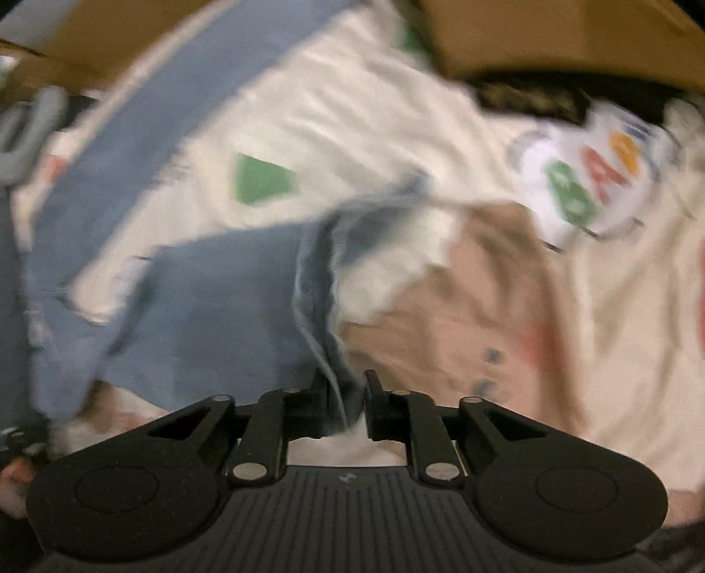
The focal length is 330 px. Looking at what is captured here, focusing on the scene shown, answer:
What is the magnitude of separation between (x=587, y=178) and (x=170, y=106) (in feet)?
1.567

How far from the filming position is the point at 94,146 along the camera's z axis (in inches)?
16.16

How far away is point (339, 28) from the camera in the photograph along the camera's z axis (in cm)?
24.6

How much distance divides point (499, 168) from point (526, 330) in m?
0.114

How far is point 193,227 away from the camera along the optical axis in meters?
0.309

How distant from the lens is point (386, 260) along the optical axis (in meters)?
0.235

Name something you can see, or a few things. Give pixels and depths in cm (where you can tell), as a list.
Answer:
- white printed cloth [594,171]: 17.2 cm
- grey ring cushion [30,128]

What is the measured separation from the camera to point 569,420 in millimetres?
175

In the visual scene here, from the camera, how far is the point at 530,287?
18.9 centimetres

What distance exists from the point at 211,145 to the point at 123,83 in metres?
0.390

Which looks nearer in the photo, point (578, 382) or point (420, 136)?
point (578, 382)

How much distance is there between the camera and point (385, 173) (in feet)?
0.766

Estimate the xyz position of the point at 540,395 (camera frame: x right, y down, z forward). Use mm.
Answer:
(137, 67, 197)

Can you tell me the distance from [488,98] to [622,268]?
0.499 ft

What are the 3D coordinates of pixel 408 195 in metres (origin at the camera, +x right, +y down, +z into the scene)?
(0.043, -0.077, 0.224)

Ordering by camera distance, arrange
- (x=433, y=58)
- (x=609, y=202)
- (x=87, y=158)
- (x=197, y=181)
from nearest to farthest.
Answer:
(x=609, y=202), (x=433, y=58), (x=197, y=181), (x=87, y=158)

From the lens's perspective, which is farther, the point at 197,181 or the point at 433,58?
the point at 197,181

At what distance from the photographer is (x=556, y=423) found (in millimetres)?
186
